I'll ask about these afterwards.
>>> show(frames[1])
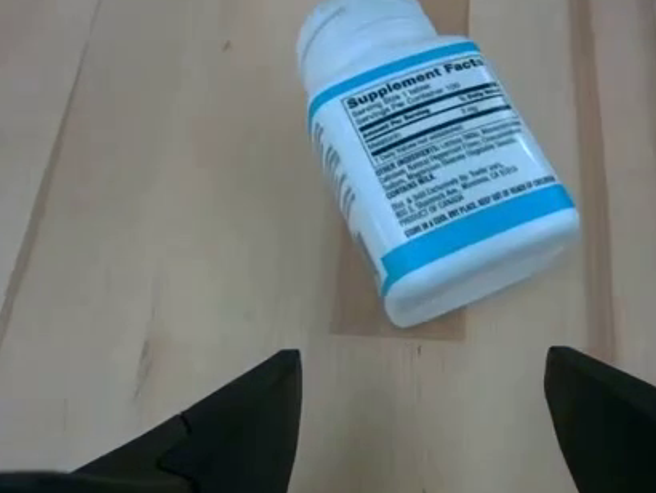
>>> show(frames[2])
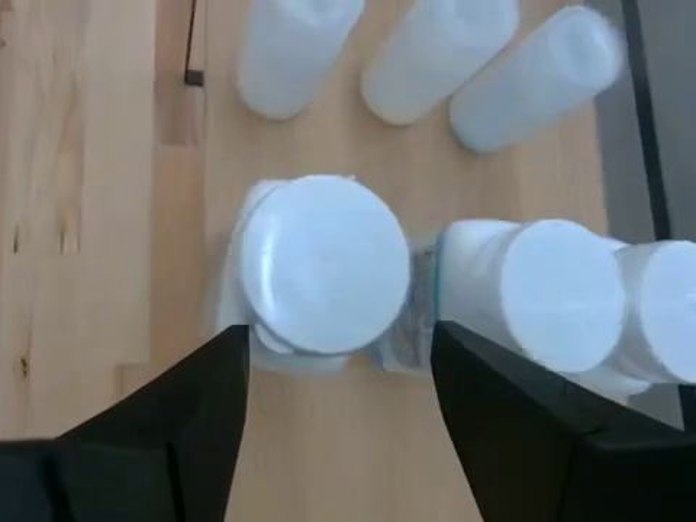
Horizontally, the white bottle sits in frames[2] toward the right.
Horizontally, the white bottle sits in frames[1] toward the right.
